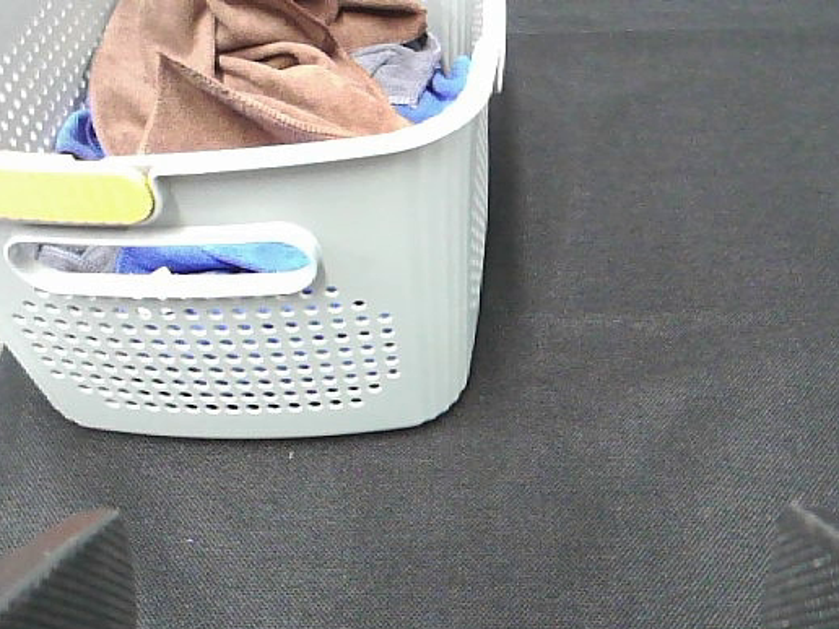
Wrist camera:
Which sideways move, left or right, gets the gripper away from the pale grey perforated basket at (260,350)?
Answer:
Right.
Which sideways direction should the gripper take to stay clear of the dark grey table cloth at (667,325)?
Answer:
Left.
